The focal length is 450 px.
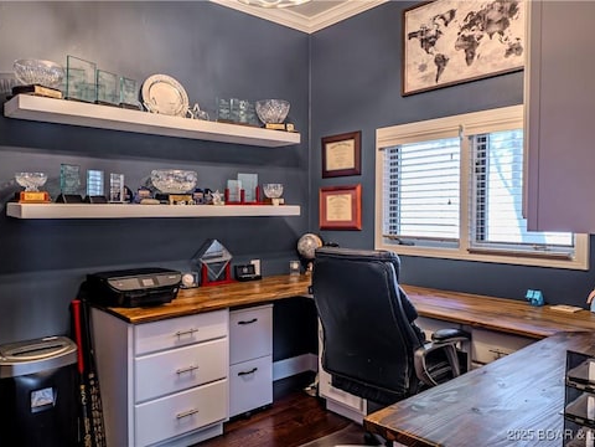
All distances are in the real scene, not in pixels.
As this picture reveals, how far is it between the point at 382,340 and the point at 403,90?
1918 mm

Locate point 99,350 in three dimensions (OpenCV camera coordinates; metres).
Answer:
(-1.10, 0.71, 2.45)

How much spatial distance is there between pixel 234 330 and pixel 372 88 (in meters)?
2.04

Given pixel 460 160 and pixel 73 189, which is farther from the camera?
pixel 460 160

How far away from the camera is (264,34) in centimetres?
358

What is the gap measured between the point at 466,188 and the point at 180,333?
1.96 metres

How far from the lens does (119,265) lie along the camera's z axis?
2772 mm

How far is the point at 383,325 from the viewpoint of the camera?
2.05m

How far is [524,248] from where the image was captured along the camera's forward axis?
9.03 feet

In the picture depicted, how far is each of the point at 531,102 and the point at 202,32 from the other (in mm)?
2893

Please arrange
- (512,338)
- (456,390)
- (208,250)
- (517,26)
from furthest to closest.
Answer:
(208,250) → (517,26) → (512,338) → (456,390)

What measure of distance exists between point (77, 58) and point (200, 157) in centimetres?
101

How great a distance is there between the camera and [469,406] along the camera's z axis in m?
1.17

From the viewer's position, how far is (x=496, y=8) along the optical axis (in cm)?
278

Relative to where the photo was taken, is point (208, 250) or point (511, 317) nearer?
point (511, 317)

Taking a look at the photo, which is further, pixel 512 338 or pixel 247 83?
pixel 247 83

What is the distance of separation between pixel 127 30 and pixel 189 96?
1.85 ft

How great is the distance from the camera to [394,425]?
107cm

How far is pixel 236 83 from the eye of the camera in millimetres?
3402

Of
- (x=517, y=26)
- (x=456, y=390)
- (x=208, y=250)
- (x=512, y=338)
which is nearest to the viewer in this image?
(x=456, y=390)

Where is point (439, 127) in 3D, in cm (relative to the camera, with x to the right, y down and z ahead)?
(92, -63, 307)

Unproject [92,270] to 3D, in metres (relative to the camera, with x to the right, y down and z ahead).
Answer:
(-1.24, 0.28, 2.65)

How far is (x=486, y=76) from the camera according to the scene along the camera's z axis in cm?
284
